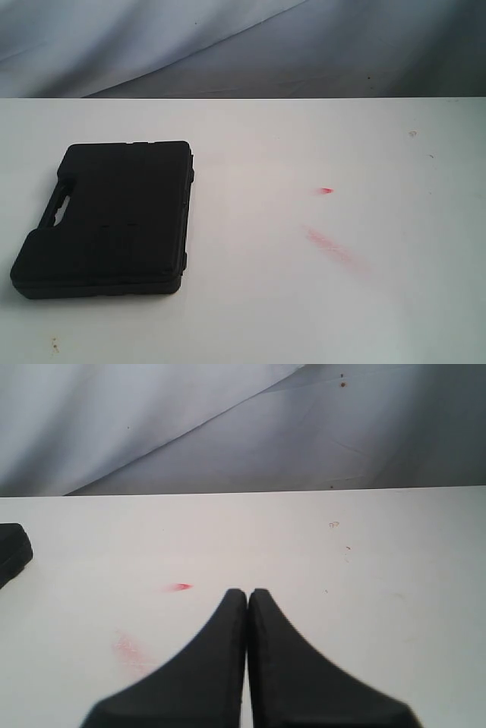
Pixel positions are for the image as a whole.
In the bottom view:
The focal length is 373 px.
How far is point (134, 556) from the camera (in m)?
0.529
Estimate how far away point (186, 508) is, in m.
0.658
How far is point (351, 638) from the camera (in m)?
0.365
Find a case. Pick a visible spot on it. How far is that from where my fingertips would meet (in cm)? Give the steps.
Where the fingertips would meet: at (246, 636), depth ≈ 12.0 cm
Case: at (11, 550), depth ≈ 47.9 cm
Ahead = object depth - fingertip depth = 47.9 - 12.0 = 35.9 cm
Right of the fingertips ≈ -29.3 cm
Down from the fingertips ≈ -0.9 cm
Straight-line distance = √(ahead² + right² + down²) = √(35.9² + (-29.3)² + (-0.9)²) = 46.3 cm
